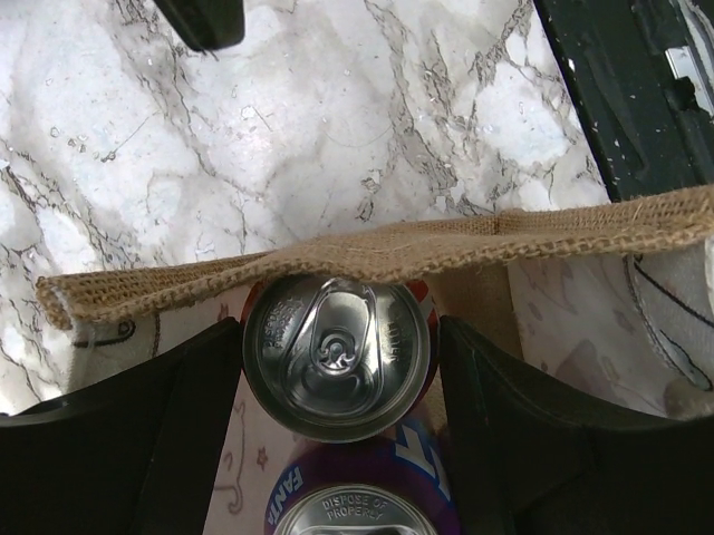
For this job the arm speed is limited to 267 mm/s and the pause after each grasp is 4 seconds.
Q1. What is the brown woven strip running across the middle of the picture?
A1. It is a strip of coarse, burlap-like fabric.

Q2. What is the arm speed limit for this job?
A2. 267 mm/s

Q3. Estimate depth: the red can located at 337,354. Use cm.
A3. 12.4

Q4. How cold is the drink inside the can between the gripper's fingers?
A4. Can't tell from a photo.

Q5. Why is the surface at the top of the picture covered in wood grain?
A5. It isn't wood grain; the surface has a white and grey marble pattern.

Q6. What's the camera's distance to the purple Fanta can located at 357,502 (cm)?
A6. 12.9

